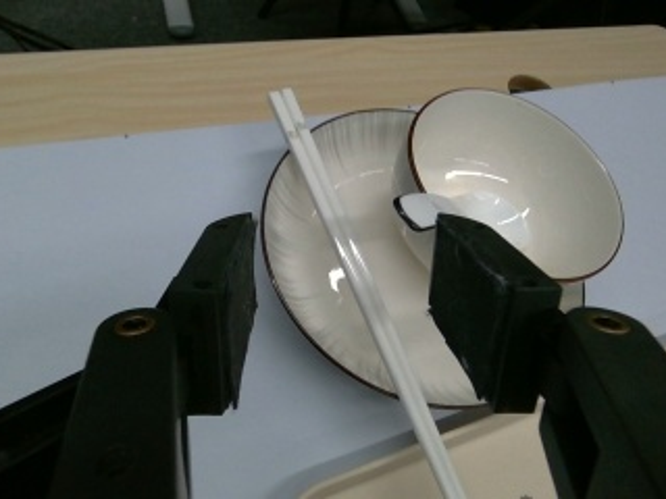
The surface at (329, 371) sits 23.1 centimetres from the camera.
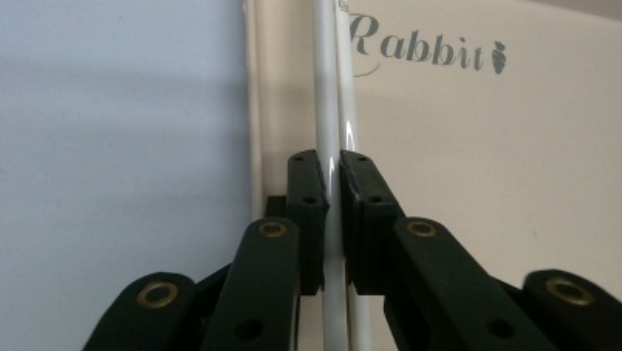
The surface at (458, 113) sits 14.9 centimetres from the camera.
